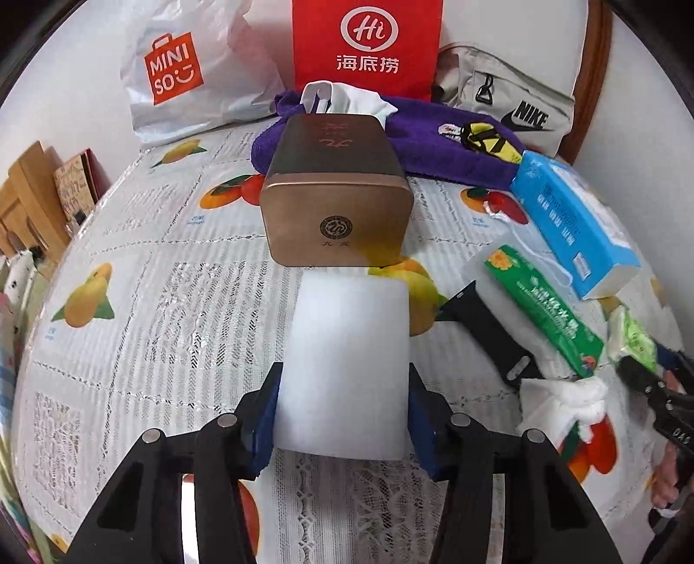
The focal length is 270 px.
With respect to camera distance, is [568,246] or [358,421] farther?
[568,246]

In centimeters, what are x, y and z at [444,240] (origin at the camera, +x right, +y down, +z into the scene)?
(7.8, -4.7, 19.0)

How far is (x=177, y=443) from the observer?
0.206 feet

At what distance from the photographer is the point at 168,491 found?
1.83 inches

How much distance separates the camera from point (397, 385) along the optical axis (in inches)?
3.80

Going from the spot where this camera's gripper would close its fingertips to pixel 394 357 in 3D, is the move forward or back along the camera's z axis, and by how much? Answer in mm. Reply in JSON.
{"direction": "back", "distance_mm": 29}

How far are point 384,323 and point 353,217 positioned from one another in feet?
0.207

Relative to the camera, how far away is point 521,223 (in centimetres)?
21.5

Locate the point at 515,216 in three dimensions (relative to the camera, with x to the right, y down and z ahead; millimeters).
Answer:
(177, -87, 221)

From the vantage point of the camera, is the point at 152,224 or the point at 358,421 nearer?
the point at 358,421

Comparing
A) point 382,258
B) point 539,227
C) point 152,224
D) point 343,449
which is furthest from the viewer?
point 539,227

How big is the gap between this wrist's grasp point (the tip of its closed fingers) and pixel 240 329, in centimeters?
6.0

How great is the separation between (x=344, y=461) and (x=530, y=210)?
28.4cm

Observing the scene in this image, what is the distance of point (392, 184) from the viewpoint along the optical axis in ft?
0.402

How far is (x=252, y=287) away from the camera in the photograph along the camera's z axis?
156 millimetres

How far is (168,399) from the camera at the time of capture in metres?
0.114

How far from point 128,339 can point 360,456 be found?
154mm

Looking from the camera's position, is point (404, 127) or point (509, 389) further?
point (404, 127)

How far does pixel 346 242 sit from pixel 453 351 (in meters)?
0.088

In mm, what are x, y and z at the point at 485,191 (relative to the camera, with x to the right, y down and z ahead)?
(152, -118, 237)

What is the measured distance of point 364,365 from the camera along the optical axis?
0.320 feet

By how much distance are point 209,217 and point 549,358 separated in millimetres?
277

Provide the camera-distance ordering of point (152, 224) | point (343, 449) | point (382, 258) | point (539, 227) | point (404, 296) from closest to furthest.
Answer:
point (343, 449) → point (404, 296) → point (382, 258) → point (152, 224) → point (539, 227)

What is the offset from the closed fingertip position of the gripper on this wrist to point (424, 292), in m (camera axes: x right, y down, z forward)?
(0.051, -0.041, 0.031)

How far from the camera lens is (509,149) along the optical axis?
0.266 metres

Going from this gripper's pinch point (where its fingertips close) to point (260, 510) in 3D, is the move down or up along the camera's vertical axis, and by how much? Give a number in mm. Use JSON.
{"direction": "down", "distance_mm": 61}

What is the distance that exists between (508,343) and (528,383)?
0.030 meters
